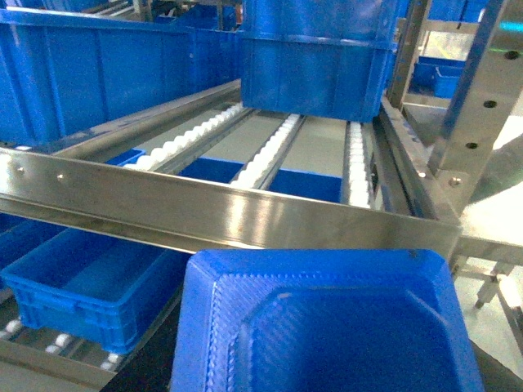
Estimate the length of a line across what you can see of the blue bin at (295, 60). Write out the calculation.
Physical size ≈ 31.2 cm
Opposite edges: (244, 60), (388, 60)
Size in the image = 388 - 244 = 144 px
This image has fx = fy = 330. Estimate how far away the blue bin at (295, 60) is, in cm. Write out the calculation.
Depth = focal length · physical size / size in the image = 330 · 31.2 / 144 = 71.5 cm
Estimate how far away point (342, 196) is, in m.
0.44
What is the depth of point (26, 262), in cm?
79.7
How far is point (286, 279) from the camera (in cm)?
7.2
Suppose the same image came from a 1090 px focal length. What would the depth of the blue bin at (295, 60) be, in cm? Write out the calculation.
Depth = focal length · physical size / size in the image = 1090 · 31.2 / 144 = 236.2 cm
